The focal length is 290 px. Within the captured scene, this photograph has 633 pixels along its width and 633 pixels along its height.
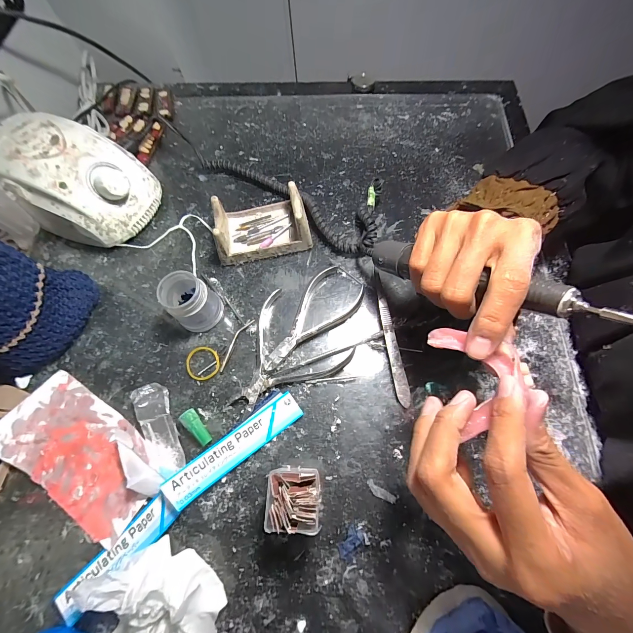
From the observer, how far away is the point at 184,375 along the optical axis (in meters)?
0.273

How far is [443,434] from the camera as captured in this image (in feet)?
0.455

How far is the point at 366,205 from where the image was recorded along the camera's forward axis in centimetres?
31.7

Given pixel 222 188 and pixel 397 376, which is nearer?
pixel 397 376

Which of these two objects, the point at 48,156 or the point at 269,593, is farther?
the point at 48,156

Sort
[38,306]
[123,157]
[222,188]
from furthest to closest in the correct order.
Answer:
1. [222,188]
2. [123,157]
3. [38,306]

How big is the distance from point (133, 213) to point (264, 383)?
0.766 feet

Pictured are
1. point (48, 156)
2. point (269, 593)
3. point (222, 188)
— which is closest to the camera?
point (269, 593)

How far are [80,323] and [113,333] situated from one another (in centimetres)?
2.9

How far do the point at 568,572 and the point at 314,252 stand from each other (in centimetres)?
28.5

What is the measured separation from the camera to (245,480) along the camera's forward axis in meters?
0.237

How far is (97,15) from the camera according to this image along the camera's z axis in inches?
16.05

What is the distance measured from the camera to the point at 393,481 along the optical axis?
0.763 feet

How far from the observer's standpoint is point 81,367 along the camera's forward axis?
278mm

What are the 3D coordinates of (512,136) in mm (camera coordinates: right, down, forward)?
(251, -230, 369)

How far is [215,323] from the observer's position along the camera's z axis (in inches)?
11.34

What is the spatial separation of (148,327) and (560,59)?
3.378 ft

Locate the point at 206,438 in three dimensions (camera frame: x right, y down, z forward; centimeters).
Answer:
(-9.3, 10.3, 24.5)

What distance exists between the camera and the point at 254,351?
0.278 meters

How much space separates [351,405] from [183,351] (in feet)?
0.552

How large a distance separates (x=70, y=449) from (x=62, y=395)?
0.050 meters

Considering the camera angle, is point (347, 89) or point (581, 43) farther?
point (581, 43)

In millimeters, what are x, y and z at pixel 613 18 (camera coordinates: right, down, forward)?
(612, -615, 596)
